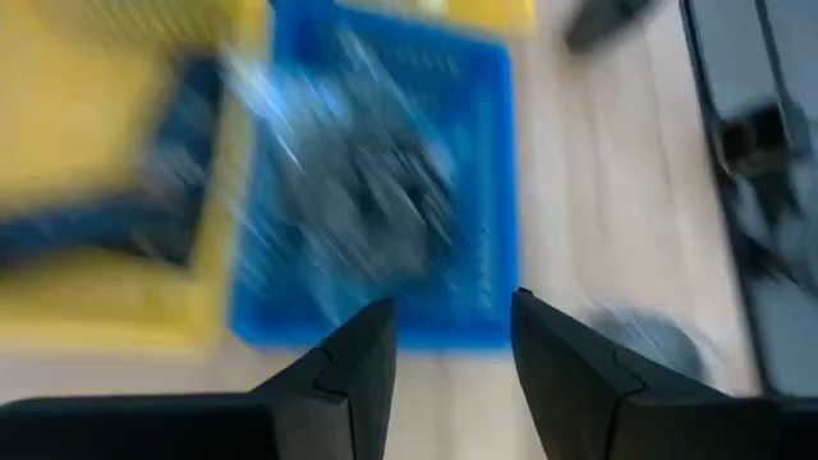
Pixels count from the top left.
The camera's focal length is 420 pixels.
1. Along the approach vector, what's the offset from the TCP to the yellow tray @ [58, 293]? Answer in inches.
2.1 in
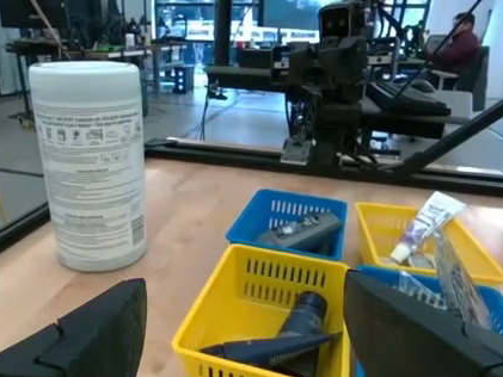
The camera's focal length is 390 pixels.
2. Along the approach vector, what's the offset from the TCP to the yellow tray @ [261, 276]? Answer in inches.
9.3 in
